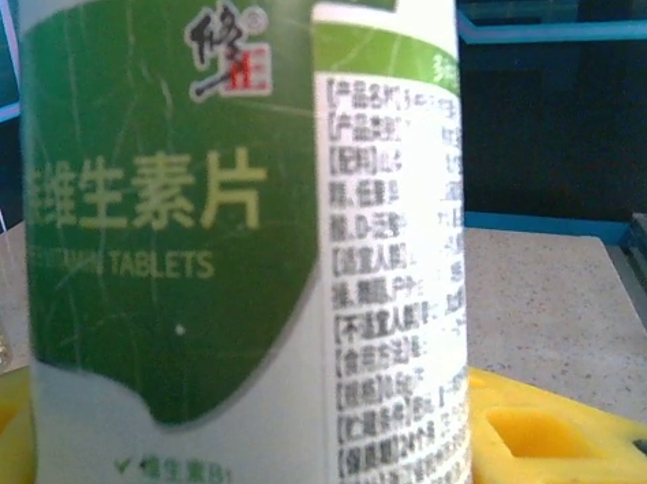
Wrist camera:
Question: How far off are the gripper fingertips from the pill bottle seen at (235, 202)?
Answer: I estimate 2.2 in.

